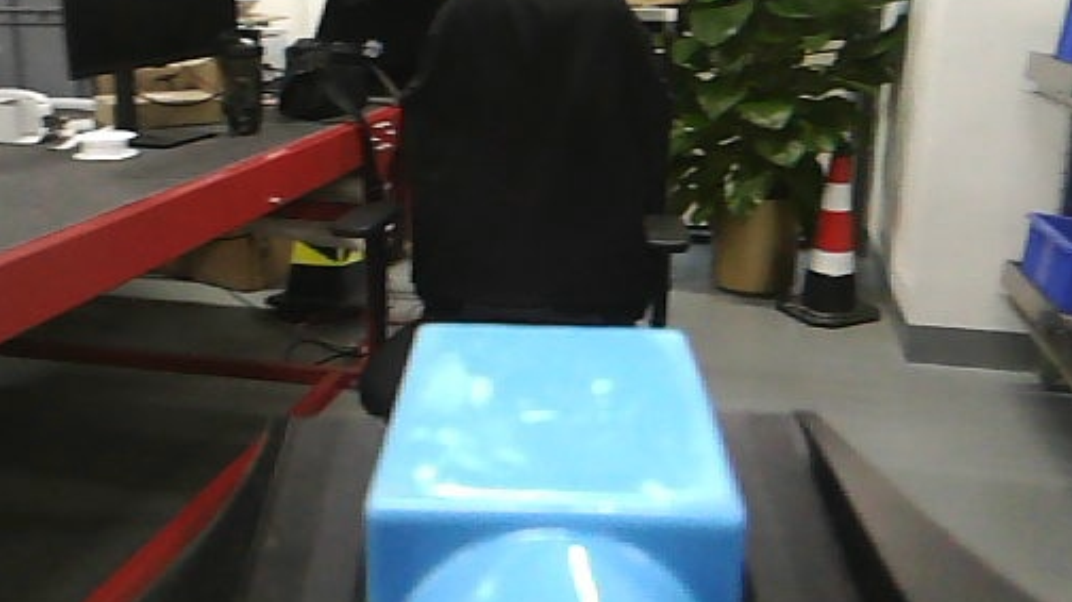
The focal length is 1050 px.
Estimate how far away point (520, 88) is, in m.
2.11
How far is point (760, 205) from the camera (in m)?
3.33
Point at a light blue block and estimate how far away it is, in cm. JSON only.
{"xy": [554, 522], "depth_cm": 8.0}
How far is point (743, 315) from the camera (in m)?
3.29
